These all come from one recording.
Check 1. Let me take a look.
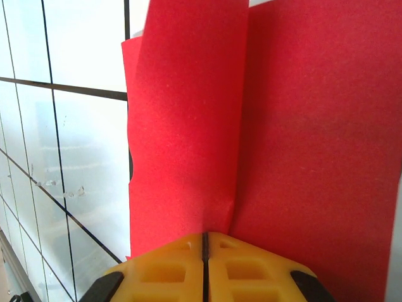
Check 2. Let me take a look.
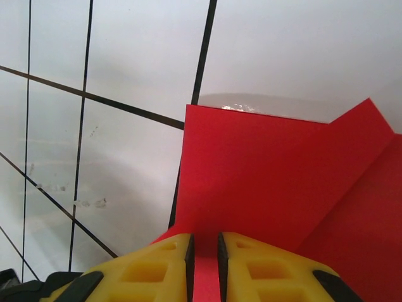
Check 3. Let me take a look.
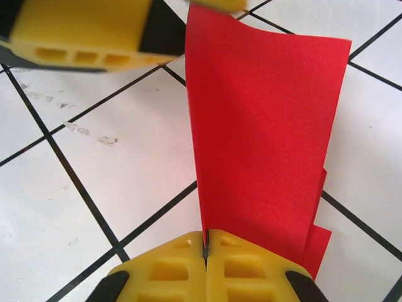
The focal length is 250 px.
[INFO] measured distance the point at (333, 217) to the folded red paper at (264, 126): 2.3 inches.
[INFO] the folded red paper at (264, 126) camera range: 4.8 inches.
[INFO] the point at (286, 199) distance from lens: 4.4 inches.
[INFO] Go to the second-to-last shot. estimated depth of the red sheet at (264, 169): 3.8 inches.
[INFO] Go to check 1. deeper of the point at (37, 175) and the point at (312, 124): The point at (37, 175).
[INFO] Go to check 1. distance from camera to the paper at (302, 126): 2.5 inches.
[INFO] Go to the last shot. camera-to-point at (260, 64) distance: 5.3 inches.
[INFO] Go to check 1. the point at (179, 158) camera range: 3.4 inches.
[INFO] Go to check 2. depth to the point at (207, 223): 4.5 inches.
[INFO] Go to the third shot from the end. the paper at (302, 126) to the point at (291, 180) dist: 0.6 inches.
